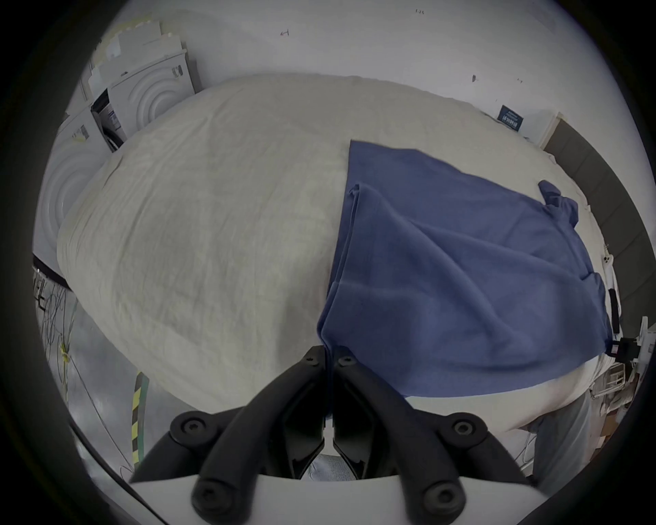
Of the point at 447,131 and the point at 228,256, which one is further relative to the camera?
the point at 447,131

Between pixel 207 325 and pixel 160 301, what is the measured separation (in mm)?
65

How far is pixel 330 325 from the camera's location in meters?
0.13

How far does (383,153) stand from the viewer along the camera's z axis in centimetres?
23.0

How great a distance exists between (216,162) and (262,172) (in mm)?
90

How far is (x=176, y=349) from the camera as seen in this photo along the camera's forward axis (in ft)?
0.39

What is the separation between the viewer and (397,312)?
0.14m

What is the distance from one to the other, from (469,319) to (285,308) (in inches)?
6.12

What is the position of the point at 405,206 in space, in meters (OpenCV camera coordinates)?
(0.080, -0.060, 0.188)

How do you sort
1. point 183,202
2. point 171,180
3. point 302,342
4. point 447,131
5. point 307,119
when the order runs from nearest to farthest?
point 302,342
point 183,202
point 171,180
point 307,119
point 447,131

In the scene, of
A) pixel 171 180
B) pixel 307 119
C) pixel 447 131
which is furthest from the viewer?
pixel 447 131

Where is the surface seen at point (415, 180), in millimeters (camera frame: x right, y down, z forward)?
(107, -101, 208)

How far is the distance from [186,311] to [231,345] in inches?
2.10

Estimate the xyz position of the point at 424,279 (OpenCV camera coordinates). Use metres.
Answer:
(0.080, 0.013, 0.150)

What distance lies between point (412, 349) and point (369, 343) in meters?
0.03

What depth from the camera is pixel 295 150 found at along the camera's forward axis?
0.770 ft

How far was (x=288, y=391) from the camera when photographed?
6.5 centimetres

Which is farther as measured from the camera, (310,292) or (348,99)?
(348,99)

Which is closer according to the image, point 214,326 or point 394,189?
point 214,326

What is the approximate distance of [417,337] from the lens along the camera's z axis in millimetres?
130

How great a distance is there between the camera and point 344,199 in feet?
0.62

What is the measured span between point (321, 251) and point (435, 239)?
111mm

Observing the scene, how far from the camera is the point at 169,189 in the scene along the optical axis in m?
0.21
